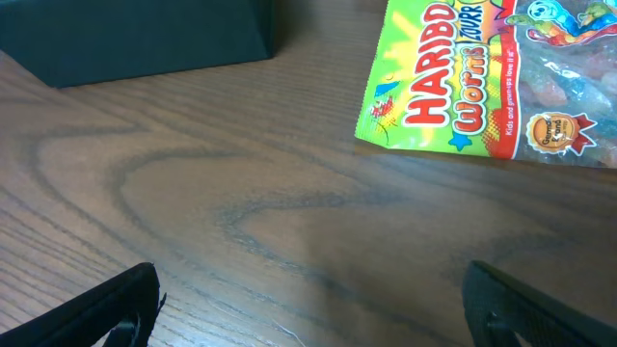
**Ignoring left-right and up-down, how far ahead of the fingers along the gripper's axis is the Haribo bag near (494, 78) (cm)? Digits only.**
12.2

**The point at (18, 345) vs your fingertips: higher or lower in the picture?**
lower

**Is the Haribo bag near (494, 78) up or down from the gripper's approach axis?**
up

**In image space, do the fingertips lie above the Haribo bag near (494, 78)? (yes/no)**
no

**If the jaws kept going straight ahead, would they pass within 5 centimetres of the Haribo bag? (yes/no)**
no

